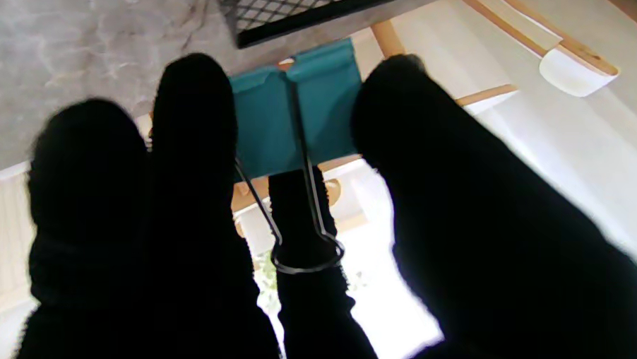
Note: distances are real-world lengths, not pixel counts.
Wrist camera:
How much is the distance from point column 286, row 73 to point column 485, row 0?
13.9 inches.
What depth would a depth sensor at the camera report for point column 35, row 15?
7.2 inches.
Tell me which of point column 485, row 0 and point column 349, row 246 is more distant from the lens.
Point column 485, row 0.
I need to know: is point column 286, row 73 over 1.7 inches from the camera?
Yes.
How far is point column 30, row 143 from point column 349, row 246?
11.1 inches.
Where along the depth axis is point column 368, row 332, counting from the camera?
10.6 inches.
How far away from the viewer does point column 30, row 143 sit?
11.7 inches.
